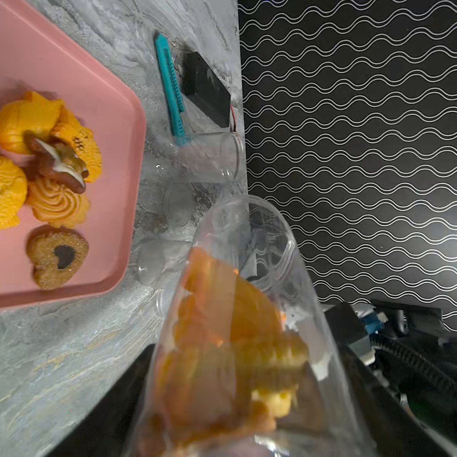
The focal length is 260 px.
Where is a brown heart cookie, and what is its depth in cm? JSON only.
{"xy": [56, 250], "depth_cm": 22.8}
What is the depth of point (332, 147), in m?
0.704
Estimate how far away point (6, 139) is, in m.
0.188
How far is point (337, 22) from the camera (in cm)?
62.9
